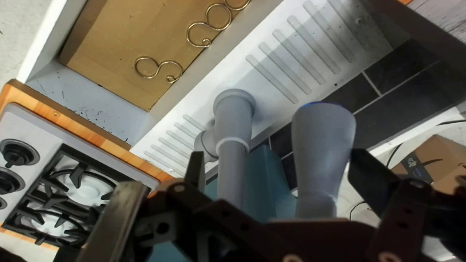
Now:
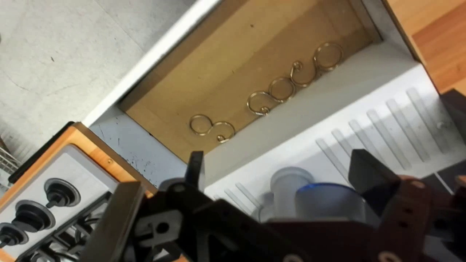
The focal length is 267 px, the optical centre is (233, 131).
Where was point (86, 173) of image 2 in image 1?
[35, 128]
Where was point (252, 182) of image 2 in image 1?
[198, 112]
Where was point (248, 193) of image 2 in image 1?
[196, 123]
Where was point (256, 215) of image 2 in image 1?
[199, 139]
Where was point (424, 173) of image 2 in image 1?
[353, 75]
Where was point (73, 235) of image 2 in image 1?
[44, 190]
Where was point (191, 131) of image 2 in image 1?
[139, 75]
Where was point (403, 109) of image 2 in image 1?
[321, 9]
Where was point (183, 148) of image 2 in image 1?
[137, 95]
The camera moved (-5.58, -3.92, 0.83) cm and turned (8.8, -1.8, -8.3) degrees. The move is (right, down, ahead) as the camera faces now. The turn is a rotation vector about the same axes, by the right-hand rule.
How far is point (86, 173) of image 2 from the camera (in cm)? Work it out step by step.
Same point in image 1: (35, 128)
Lens distortion: small
Without the rotation = (35, 128) rotated by (-8.8, 1.8, 8.3) degrees = (47, 141)
Parallax in x = 47 - 86 = -39 px
Pixels from centre = 47 - 233 = -186 px
Depth = (focal length × move right - pixels from centre × move ahead) / parallax = (267 × (-5.58) - (-186) × 0.83) / (-39) = (-1489.86 - (-154.38)) / (-39) = -1335.48 / (-39) = 34.2 cm
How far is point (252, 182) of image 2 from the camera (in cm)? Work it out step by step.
Same point in image 1: (198, 112)
Lens distortion: small
Without the rotation = (198, 112) rotated by (-8.8, 1.8, 8.3) degrees = (207, 149)
Parallax in x = 207 - 252 = -45 px
Pixels from centre = 207 - 233 = -26 px
Depth = (focal length × move right - pixels from centre × move ahead) / parallax = (267 × (-5.58) - (-26) × 0.83) / (-45) = (-1489.86 - (-21.58)) / (-45) = -1468.28 / (-45) = 32.6 cm
